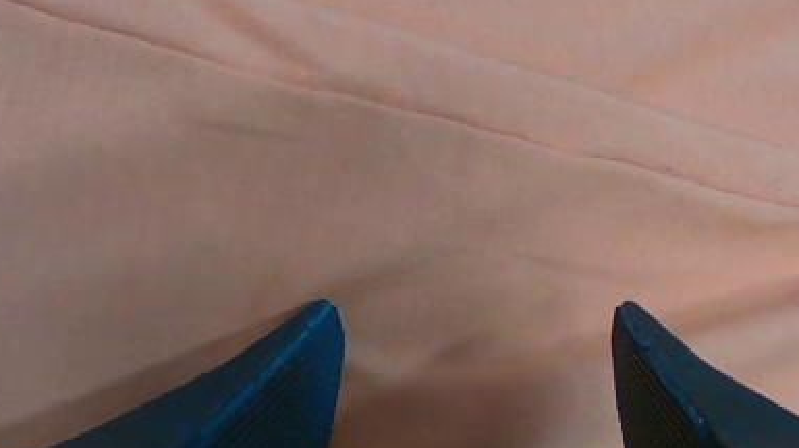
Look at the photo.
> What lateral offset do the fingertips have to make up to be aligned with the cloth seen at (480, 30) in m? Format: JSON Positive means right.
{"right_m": 0.001}
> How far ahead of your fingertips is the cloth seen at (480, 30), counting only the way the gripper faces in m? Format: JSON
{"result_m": 0.061}
